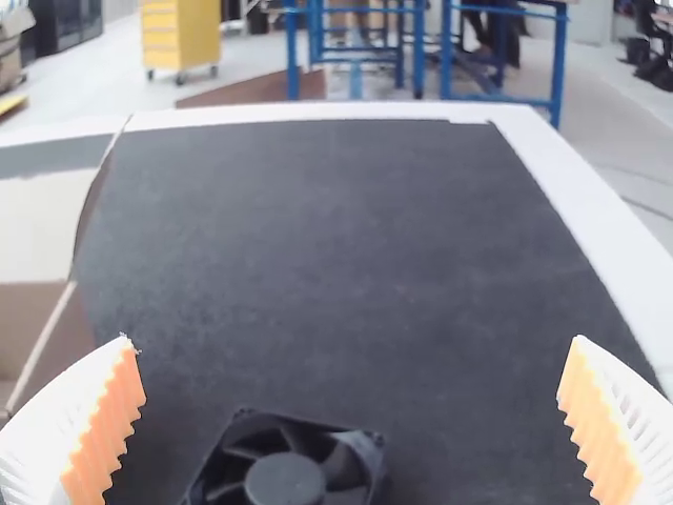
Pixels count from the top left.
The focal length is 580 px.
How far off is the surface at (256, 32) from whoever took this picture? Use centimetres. 668.5 cm
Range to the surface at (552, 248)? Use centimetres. 56.3 cm
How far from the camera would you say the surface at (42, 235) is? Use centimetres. 37.3 cm
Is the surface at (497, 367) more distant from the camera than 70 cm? no
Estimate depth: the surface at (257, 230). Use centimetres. 60.5 cm
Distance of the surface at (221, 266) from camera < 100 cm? yes
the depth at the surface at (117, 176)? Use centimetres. 77.1 cm
